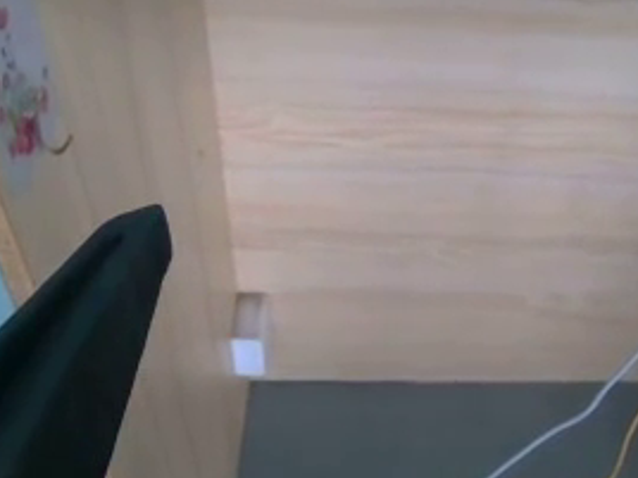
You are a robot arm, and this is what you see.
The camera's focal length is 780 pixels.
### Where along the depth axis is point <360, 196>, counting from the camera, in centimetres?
93.8 centimetres.

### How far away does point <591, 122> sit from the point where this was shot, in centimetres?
85.3 centimetres.

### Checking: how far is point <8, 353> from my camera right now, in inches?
3.9 inches.

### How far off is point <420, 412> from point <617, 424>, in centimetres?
29.9 centimetres.

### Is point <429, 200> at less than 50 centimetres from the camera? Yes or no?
No.

